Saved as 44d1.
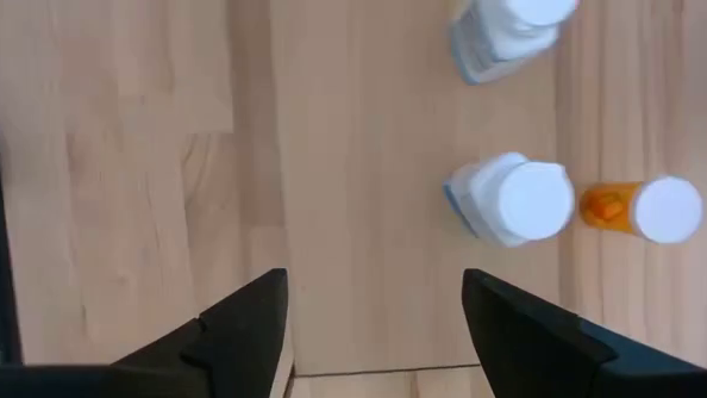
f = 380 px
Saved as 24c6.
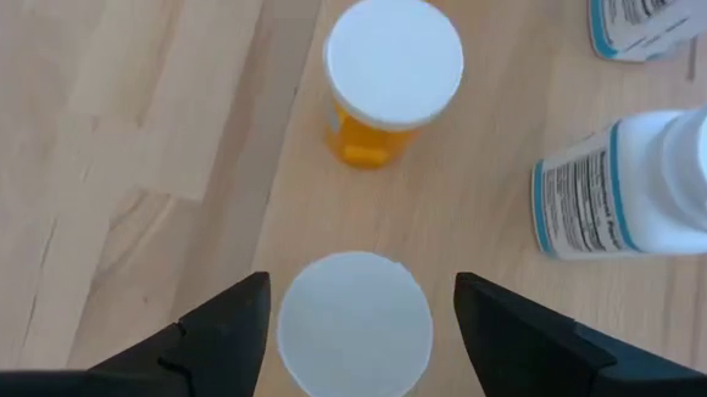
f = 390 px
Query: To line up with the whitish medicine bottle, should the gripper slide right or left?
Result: right
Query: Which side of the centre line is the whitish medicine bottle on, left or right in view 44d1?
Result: right
